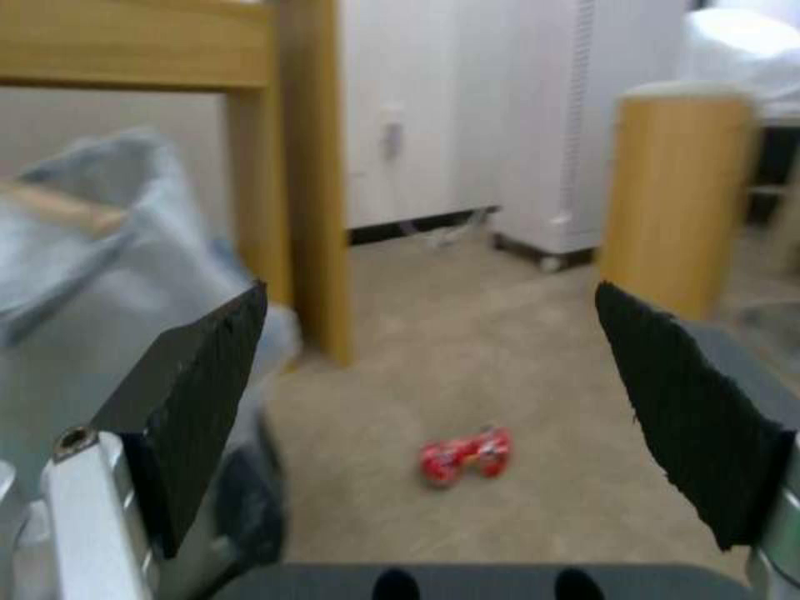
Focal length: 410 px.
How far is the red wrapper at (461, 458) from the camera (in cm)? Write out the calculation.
Real size ≈ 13.3 cm
Endpoints: (419, 467), (510, 449)
Size in pixels = √((510 − 419)² + (467 − 449)²) = 93 px
Distance = focal length × real size / size in pixels = 410 × 13.3 / 93 = 58.6 cm
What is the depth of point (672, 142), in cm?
82.7
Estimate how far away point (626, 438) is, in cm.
66.4
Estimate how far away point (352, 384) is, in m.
0.76
